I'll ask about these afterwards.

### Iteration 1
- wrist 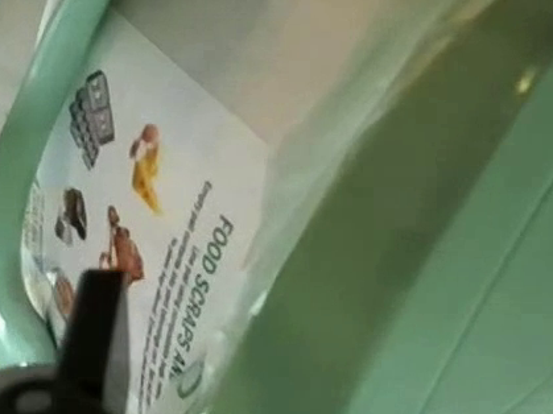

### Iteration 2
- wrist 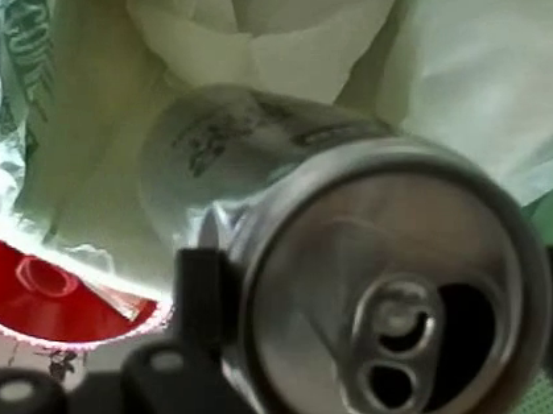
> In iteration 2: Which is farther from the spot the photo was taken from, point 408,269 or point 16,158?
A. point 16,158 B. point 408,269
A. point 16,158
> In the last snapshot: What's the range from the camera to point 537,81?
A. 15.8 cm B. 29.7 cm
B. 29.7 cm
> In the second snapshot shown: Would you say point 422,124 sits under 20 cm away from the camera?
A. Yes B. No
B. No
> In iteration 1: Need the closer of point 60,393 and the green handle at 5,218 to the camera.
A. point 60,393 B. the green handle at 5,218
A. point 60,393
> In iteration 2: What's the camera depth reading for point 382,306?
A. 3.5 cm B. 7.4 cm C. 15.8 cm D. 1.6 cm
C. 15.8 cm
